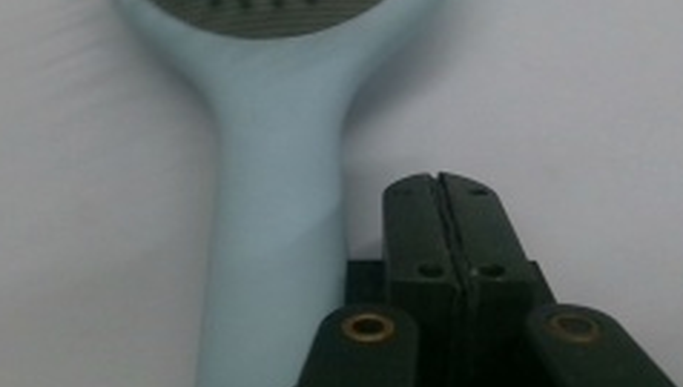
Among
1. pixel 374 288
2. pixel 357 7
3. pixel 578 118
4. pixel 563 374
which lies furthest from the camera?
pixel 578 118

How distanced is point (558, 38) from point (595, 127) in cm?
2.5

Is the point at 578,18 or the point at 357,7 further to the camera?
the point at 578,18

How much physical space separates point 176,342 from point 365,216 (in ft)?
0.17

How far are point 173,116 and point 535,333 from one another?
11.4cm

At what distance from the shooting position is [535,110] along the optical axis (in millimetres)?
146

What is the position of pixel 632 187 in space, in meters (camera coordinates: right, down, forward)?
(0.066, -0.001, 0.139)

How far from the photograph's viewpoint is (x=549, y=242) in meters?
0.14

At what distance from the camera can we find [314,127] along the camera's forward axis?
4.27 inches

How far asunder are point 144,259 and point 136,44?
0.06 m

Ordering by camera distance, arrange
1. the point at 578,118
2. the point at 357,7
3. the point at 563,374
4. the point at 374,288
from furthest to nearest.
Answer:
the point at 578,118 → the point at 357,7 → the point at 374,288 → the point at 563,374

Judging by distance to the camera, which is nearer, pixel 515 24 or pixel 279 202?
pixel 279 202

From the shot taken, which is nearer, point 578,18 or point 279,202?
point 279,202

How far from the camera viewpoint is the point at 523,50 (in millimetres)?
150

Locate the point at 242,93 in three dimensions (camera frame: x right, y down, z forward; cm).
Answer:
(-1.7, -1.8, 11.2)

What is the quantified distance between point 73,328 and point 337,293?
7.7cm

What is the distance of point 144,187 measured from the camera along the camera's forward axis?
15.3 centimetres

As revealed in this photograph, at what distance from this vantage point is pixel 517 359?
0.243 feet

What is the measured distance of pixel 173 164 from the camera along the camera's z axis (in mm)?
154

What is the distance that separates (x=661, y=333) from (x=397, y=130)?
0.07m

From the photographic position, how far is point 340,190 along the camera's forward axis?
106 mm

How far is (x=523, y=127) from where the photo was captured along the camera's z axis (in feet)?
0.47

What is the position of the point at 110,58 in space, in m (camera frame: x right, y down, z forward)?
(-0.059, -0.035, 0.163)
